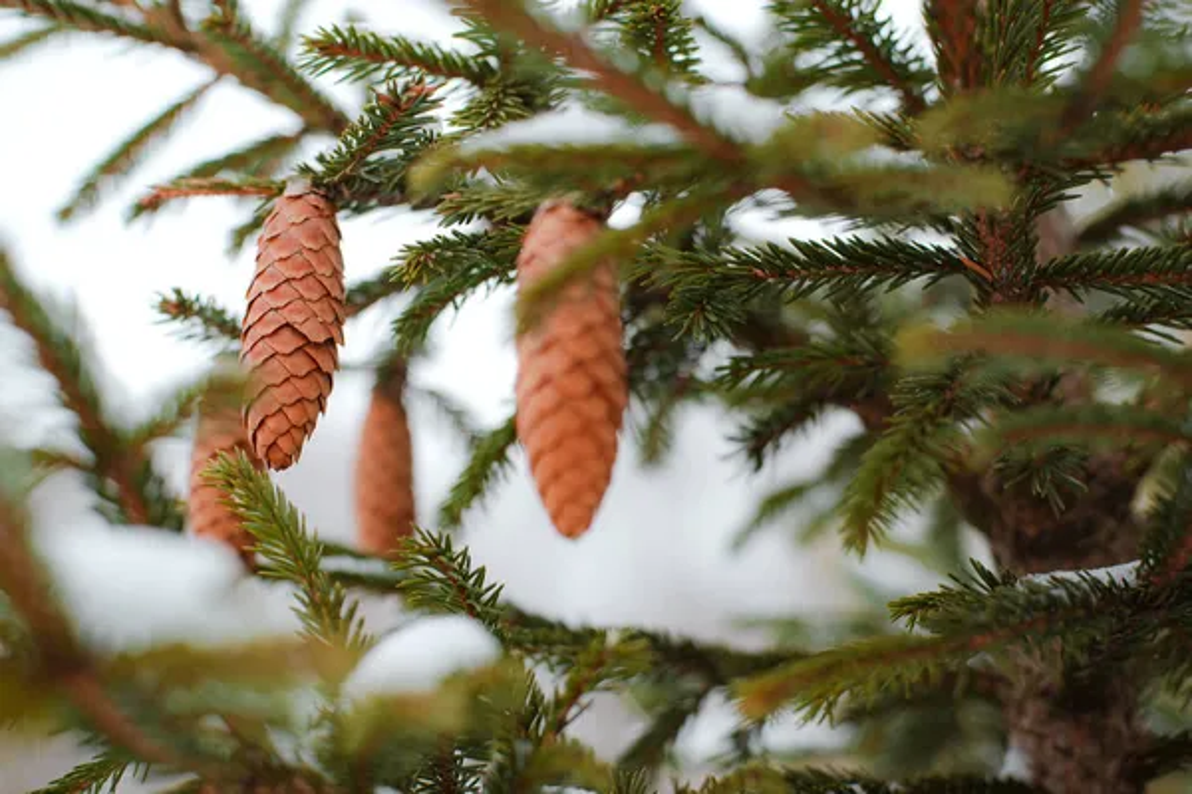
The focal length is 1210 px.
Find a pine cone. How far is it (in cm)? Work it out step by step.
Location: (569, 374)
Edge pixels: (565, 203), (573, 536)
Apparent size = √((573 - 565)² + (536 - 203)²) = 333 px
Physical size ≈ 11.2 cm
Distance from the camera = focal length × physical size / apparent size = 1210 × 11.2 / 333 = 40.7 cm
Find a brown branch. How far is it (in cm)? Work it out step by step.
Location: (205, 191)
Edge pixels: (138, 201), (281, 185)
Apparent size = √((281 - 138)² + (201 - 185)²) = 144 px
Physical size ≈ 6.1 cm
Distance from the camera = focal length × physical size / apparent size = 1210 × 6.1 / 144 = 51.3 cm
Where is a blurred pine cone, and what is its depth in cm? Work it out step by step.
Location: (384, 467)
Edge pixels: (380, 552), (390, 364)
Apparent size = √((390 - 380)² + (552 - 364)²) = 188 px
Physical size ≈ 10.3 cm
Distance from the camera = focal length × physical size / apparent size = 1210 × 10.3 / 188 = 66.3 cm
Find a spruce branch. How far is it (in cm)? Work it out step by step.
Location: (958, 638)
Edge pixels: (740, 697), (1153, 594)
Apparent size = √((1153 - 740)² + (697 - 594)²) = 426 px
Physical size ≈ 14.7 cm
Distance from the camera = focal length × physical size / apparent size = 1210 × 14.7 / 426 = 41.8 cm
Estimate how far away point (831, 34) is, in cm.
47.2
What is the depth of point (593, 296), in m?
0.411
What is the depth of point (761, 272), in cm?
46.9
